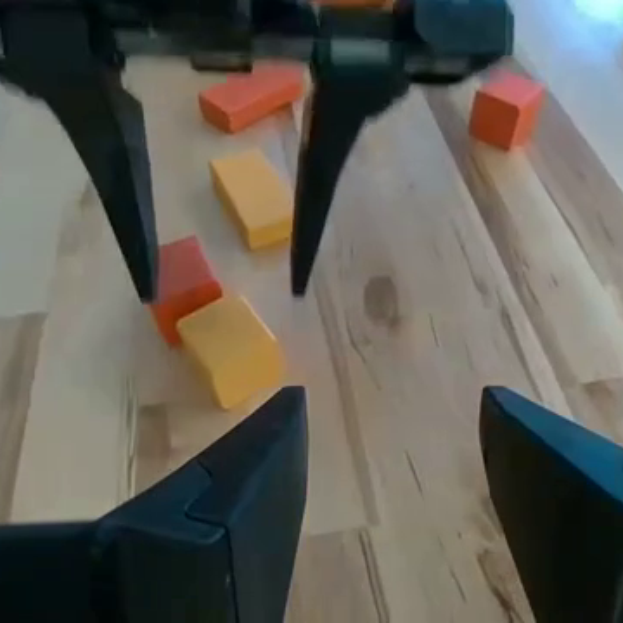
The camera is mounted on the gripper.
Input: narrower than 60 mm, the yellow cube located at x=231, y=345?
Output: Yes
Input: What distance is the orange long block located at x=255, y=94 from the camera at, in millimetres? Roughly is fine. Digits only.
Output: 344
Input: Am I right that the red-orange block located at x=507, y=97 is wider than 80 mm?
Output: No
